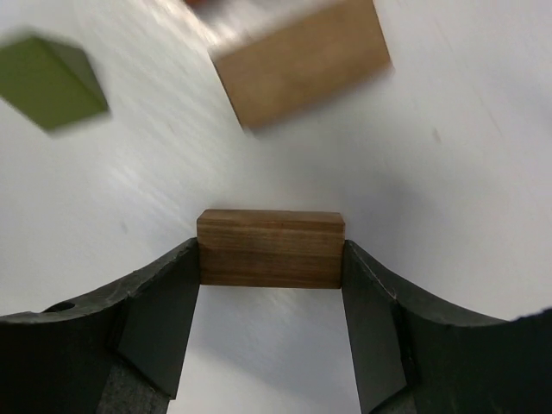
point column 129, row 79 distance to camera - 0.134 m
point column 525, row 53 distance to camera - 0.132 m
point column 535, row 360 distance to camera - 0.037 m
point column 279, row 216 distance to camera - 0.139 m
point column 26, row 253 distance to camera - 0.155 m
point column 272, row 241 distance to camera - 0.133 m
